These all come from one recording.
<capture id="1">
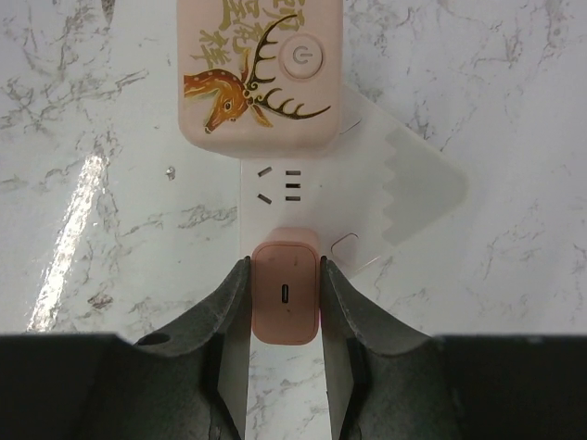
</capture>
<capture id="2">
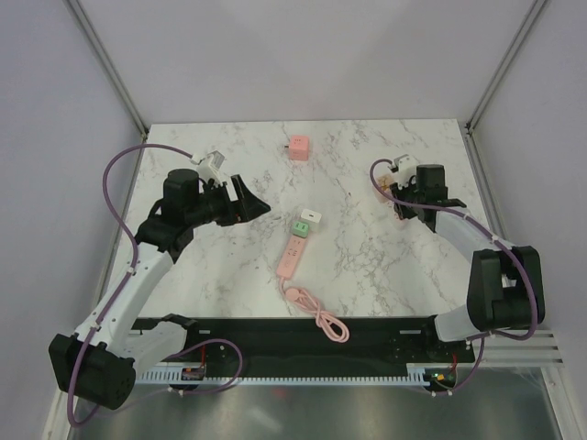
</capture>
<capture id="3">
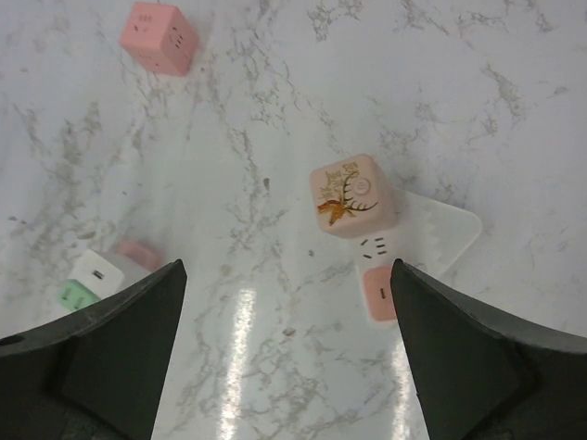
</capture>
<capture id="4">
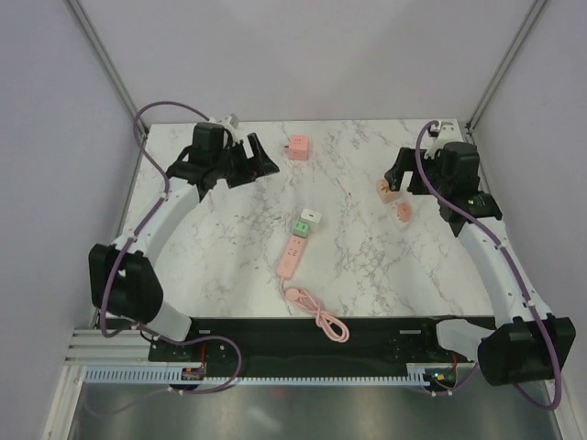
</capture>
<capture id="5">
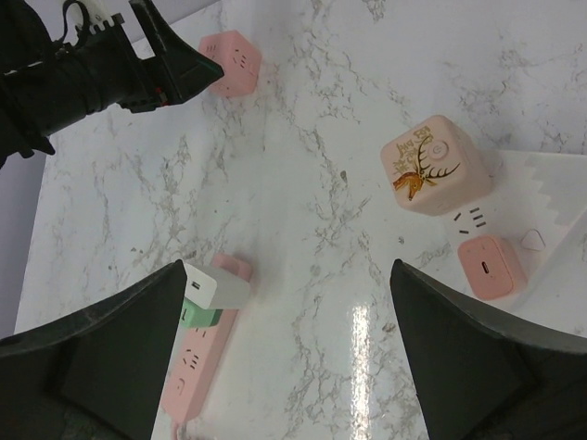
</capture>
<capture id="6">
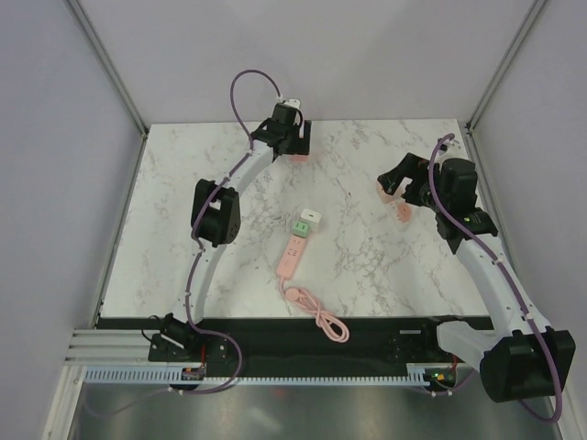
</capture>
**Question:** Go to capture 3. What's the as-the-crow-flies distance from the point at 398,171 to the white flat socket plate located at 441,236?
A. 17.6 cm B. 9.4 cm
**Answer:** B.

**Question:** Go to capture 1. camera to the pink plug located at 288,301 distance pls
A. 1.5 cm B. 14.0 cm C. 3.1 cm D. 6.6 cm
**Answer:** B.

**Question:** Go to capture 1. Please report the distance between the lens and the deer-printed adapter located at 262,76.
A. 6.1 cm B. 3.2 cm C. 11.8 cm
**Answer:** C.

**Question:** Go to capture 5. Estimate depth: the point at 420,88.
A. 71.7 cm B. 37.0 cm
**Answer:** B.

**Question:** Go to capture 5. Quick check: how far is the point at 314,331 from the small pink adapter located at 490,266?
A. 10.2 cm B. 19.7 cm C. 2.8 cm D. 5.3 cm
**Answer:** B.

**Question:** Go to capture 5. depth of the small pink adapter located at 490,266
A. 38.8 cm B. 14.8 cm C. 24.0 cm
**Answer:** C.

